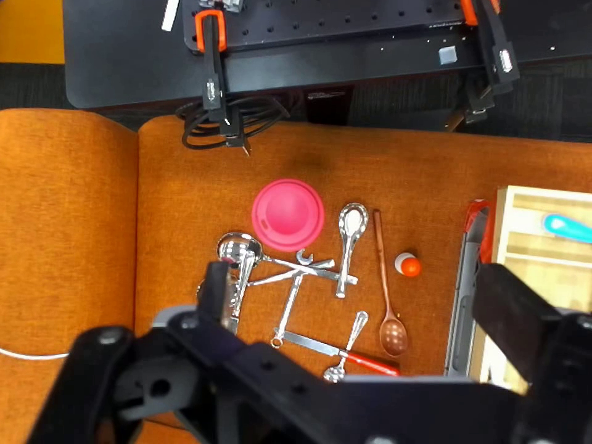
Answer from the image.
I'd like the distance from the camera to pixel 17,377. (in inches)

26.4

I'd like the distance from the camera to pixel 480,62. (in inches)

17.7

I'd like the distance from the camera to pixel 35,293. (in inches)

26.3

